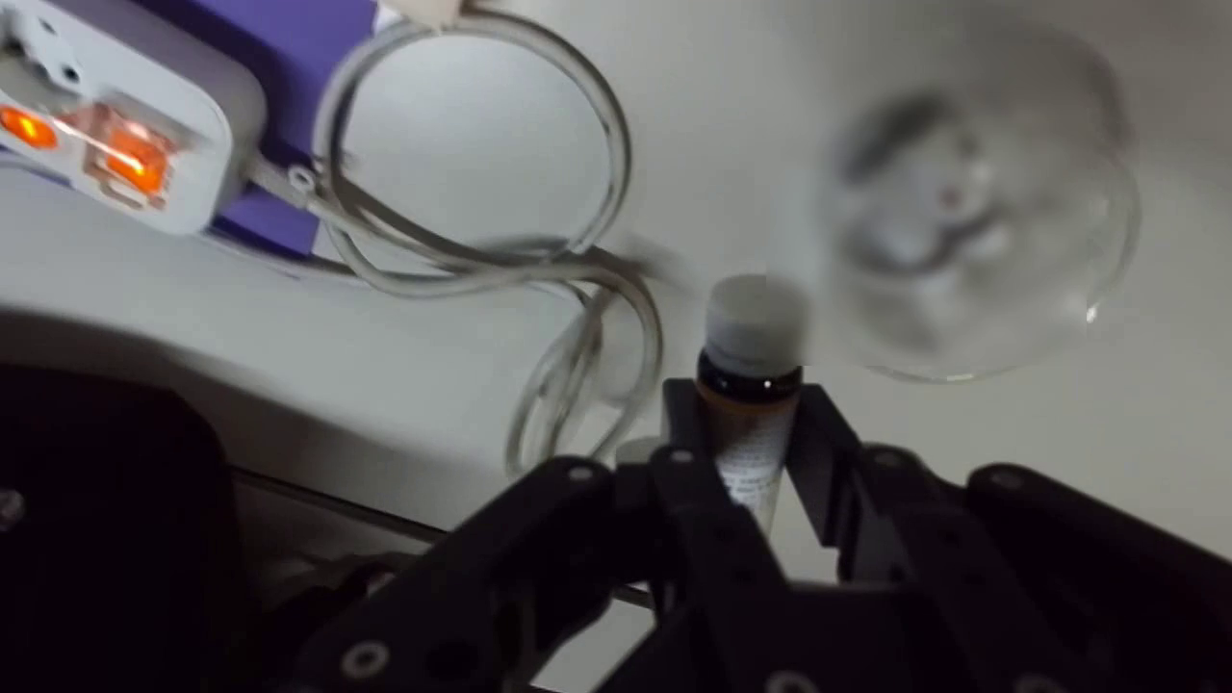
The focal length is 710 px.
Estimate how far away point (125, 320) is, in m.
0.394
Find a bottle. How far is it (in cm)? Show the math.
Position in the image: (751, 373)
Edge pixels: (699, 392), (795, 409)
Span in the image = √((795 − 699)² + (409 − 392)²) = 97 px
True span ≈ 2.1 cm
Depth = focal length × true span / span in the image = 710 × 2.1 / 97 = 15.4 cm
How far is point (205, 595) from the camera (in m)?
0.417
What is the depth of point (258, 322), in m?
0.392
